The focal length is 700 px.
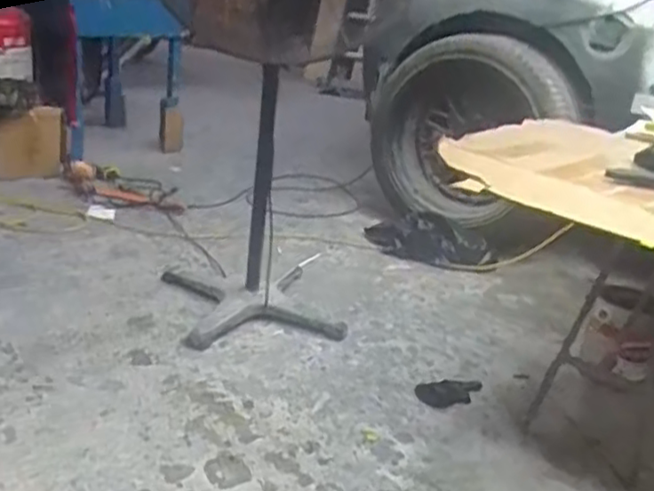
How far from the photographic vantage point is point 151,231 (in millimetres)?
2285

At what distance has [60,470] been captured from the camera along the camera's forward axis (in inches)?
45.37

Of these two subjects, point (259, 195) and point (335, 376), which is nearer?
point (335, 376)

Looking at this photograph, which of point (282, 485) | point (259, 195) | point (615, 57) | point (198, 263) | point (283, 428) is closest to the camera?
point (282, 485)

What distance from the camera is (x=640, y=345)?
1456 millimetres

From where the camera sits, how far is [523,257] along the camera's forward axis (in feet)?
7.352

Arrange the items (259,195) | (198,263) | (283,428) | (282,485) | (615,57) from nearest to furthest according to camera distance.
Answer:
(282,485) < (283,428) < (259,195) < (198,263) < (615,57)

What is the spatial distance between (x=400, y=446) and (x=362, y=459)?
10.0cm

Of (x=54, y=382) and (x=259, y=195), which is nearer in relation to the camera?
(x=54, y=382)

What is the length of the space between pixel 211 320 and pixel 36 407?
515 mm

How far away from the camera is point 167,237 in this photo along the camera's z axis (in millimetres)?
2300

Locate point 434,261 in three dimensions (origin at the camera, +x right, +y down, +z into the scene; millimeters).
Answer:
(348, 53, 2285)

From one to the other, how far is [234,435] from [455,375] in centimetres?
57.3

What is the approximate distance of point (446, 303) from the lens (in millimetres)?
2012

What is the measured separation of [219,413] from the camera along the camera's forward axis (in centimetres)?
138.5

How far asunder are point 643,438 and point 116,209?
1627 mm

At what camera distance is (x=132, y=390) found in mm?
1414

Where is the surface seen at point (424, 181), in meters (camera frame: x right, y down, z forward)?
(0.359, -0.238, 2.615)

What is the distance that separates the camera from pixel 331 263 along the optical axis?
2176mm

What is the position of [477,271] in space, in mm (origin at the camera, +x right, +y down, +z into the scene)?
(468, 82, 2205)

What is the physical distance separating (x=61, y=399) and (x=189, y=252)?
0.767 meters

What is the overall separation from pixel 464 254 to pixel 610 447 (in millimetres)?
965

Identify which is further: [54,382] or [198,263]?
[198,263]
